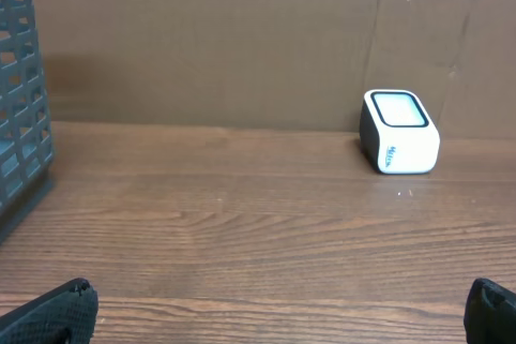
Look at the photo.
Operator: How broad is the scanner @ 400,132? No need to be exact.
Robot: 0.11 m
